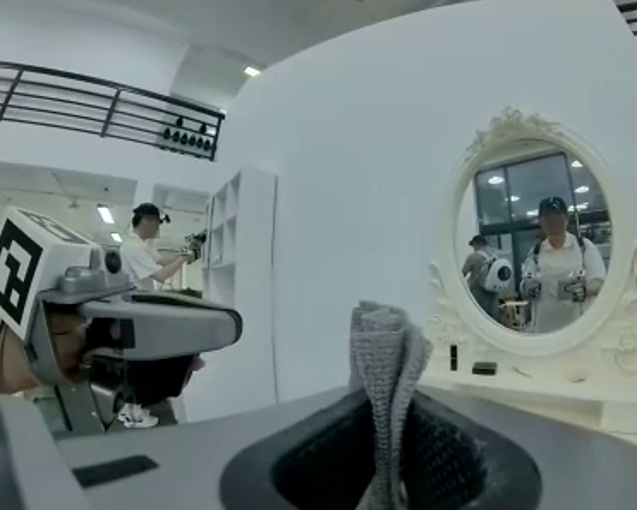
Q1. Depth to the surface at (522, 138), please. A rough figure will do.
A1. Maybe 56 cm.

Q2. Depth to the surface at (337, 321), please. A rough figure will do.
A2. Maybe 117 cm.

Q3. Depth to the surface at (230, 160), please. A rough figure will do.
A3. Maybe 292 cm.

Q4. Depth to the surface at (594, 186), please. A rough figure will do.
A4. Maybe 41 cm.

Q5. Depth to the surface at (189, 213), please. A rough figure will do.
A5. Maybe 347 cm.

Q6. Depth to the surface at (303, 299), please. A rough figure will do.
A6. Maybe 141 cm.

